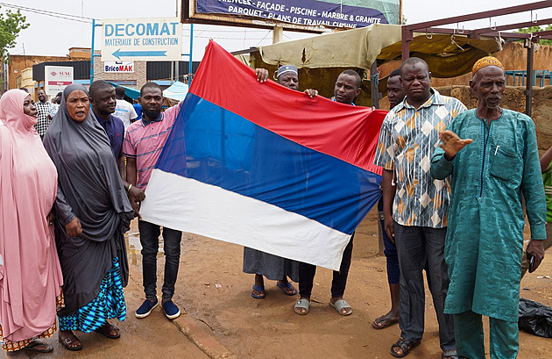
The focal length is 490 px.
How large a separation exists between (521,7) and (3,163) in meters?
4.61

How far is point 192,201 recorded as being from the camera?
4.03m

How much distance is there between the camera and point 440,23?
205 inches

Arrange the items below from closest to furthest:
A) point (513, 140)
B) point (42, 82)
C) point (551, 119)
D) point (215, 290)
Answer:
1. point (513, 140)
2. point (215, 290)
3. point (551, 119)
4. point (42, 82)

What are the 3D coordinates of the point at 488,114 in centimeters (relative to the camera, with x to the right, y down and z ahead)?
(124, -38, 282)

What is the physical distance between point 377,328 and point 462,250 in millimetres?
1342

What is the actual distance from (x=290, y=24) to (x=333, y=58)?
7.69m

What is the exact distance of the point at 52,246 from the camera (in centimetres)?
351

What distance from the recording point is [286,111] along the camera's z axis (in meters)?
4.08

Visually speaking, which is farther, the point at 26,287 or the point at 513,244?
the point at 26,287

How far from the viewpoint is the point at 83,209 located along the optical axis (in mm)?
3504

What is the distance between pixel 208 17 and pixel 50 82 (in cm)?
1133

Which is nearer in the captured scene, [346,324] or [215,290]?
[346,324]

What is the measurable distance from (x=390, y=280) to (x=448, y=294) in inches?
39.3

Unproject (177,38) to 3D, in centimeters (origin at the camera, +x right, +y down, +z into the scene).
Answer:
(-324, -464, 1595)

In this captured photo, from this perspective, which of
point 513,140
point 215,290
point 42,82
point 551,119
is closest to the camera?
point 513,140

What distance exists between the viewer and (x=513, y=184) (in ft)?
8.93

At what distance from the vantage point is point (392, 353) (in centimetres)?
343

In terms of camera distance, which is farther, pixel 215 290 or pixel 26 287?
pixel 215 290

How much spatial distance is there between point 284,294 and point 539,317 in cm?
219

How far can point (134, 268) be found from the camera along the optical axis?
568 cm

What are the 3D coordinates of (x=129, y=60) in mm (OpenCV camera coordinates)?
(-5009, -4067, 16562)

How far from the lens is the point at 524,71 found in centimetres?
879
